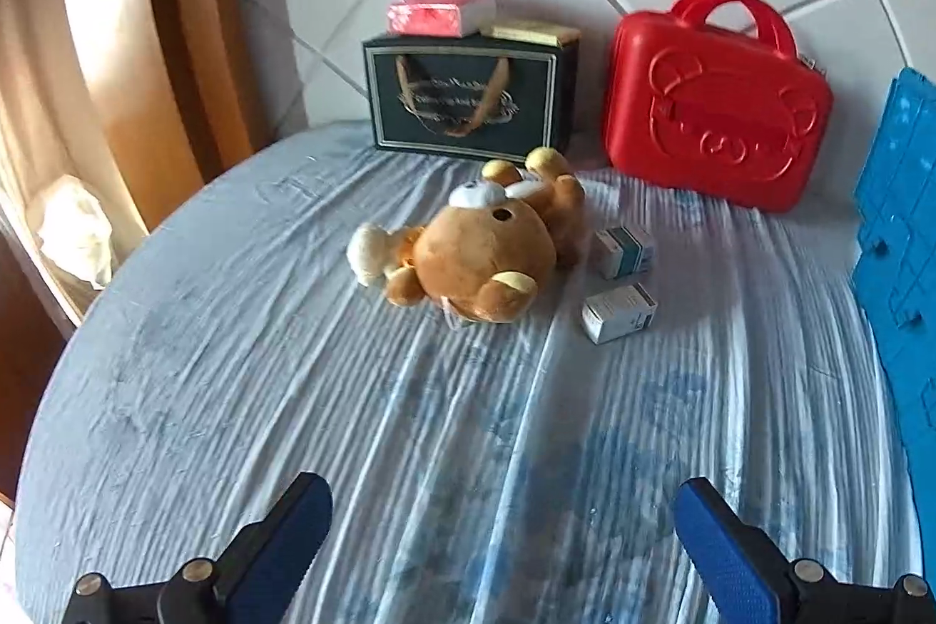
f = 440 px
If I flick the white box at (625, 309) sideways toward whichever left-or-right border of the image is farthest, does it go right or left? left
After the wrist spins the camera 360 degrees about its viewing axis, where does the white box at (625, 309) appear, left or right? right
